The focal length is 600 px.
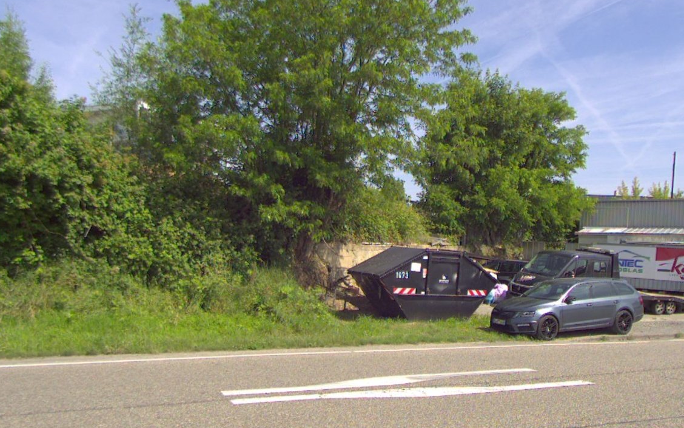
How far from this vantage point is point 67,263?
1399 cm

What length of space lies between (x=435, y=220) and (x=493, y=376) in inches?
711

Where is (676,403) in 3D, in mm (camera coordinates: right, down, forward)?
(4108, 2221, 7032)

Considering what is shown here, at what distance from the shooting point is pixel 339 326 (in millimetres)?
14274

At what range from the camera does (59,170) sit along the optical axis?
44.4ft

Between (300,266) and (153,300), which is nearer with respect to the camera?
(153,300)

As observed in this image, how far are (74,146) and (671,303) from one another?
20663 mm

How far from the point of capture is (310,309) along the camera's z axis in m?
14.8

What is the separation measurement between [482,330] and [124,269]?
891 centimetres

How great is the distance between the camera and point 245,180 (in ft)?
51.9

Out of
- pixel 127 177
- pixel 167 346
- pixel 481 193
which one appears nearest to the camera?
pixel 167 346

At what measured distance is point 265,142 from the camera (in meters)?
15.6

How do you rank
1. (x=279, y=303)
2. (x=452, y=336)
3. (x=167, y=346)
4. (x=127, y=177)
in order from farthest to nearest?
(x=127, y=177) > (x=279, y=303) > (x=452, y=336) > (x=167, y=346)

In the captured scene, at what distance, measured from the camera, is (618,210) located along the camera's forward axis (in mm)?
35737

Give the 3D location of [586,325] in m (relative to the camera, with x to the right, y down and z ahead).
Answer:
(6.91, 3.02, 16.43)

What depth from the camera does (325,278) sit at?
20734 millimetres

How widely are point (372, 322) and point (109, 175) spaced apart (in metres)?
7.28

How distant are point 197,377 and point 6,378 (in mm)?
2505

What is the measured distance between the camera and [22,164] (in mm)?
12916

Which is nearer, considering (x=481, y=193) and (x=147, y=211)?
(x=147, y=211)

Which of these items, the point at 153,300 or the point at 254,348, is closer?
the point at 254,348

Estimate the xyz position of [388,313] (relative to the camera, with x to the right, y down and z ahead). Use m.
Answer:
(1.28, 2.63, 16.17)

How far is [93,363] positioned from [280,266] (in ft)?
26.1
